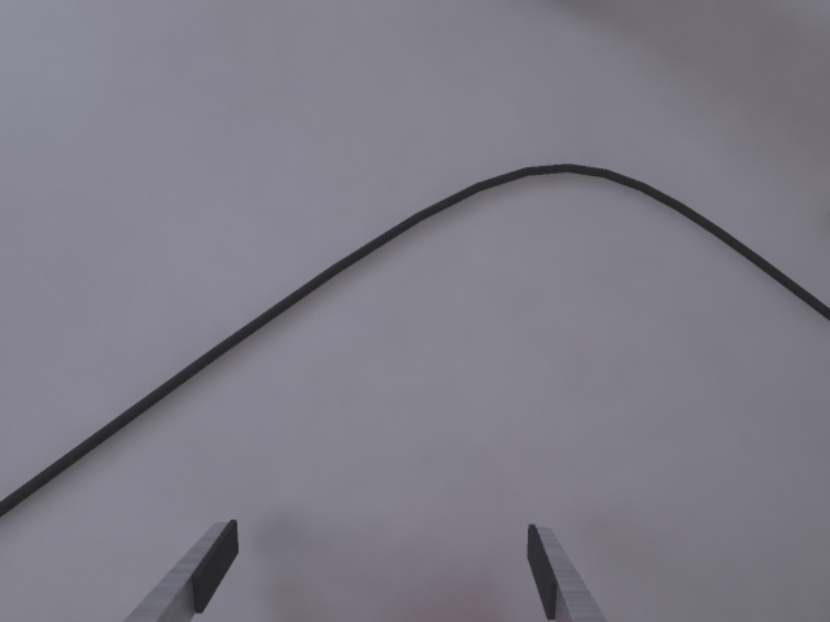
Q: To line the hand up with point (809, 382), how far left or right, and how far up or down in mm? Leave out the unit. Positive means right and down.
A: (137, -24)
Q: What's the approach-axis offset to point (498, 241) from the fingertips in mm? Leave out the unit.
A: 56
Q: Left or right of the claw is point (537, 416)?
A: right
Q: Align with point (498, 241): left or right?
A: right
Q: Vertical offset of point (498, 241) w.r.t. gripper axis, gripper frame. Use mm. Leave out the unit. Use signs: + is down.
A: -70
